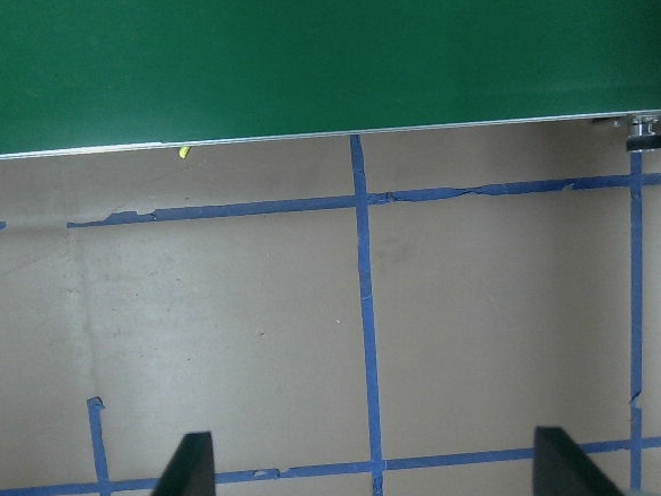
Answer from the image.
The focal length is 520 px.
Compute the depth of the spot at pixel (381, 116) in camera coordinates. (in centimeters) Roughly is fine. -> About 37 cm.
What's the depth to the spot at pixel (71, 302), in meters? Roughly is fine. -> I'd estimate 0.46 m.
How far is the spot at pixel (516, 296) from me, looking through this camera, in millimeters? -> I'd estimate 464 mm.
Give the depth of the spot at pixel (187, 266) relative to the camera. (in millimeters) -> About 455 mm from the camera.
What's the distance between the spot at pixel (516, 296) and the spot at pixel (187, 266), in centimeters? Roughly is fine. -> Straight line: 29 cm.
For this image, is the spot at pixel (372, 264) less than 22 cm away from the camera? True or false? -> False.
